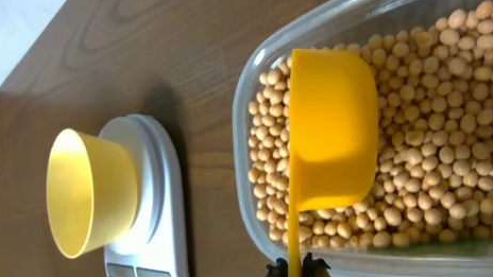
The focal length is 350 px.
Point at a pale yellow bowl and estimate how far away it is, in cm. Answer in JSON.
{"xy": [92, 186], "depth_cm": 27.9}
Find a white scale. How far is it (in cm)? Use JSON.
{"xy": [145, 257], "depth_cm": 34.5}
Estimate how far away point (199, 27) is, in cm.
32.8
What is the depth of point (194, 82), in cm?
33.1
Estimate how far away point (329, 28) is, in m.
0.153
